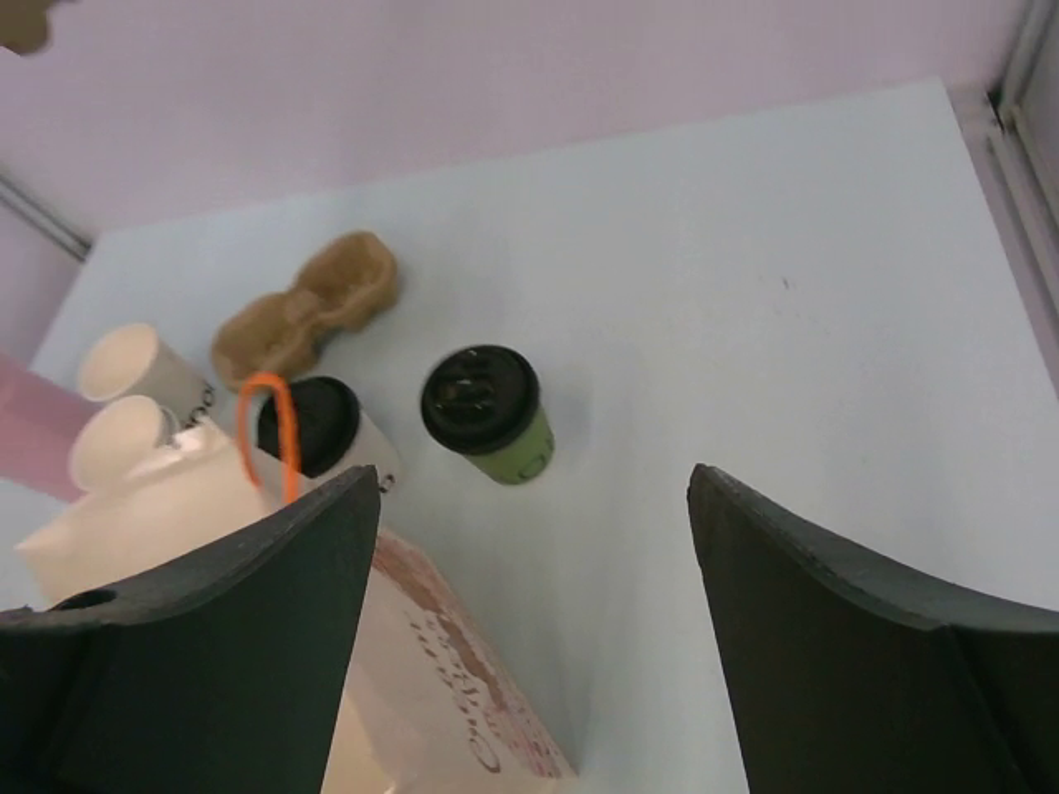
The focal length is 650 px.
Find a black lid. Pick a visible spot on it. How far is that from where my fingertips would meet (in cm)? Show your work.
Where the fingertips would meet: pixel (526, 467), depth ≈ 14.9 cm
Black lid: pixel (480, 397), depth ≈ 45.8 cm
Ahead = object depth − fingertip depth = 45.8 − 14.9 = 30.9 cm
Right of the fingertips ≈ -3.5 cm
Down from the fingertips ≈ -1.5 cm
Total distance = √(ahead² + right² + down²) = √(30.9² + (-3.5)² + (-1.5)²) = 31.1 cm
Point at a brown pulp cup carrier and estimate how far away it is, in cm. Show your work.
Pixel: (348, 282)
Opposite edges: (221, 380), (391, 253)
Size in the image = √((391 − 221)² + (380 − 253)²) = 212 px
True size ≈ 21.5 cm
Distance from the camera = focal length × true size / size in the image = 650 × 21.5 / 212 = 65.9 cm
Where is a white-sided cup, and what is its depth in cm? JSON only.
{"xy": [129, 363], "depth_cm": 63.3}
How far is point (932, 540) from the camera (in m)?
0.435
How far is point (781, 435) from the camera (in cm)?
50.3
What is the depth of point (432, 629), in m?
0.343
